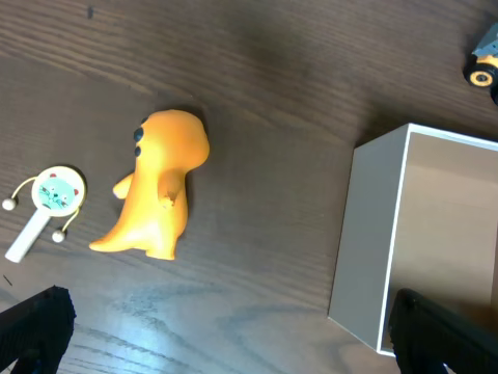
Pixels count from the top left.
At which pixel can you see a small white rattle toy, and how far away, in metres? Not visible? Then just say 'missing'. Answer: column 46, row 204, 0.33m
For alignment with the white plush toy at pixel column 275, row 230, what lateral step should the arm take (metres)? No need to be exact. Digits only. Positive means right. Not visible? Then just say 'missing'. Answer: missing
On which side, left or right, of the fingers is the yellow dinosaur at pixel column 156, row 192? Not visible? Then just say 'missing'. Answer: left
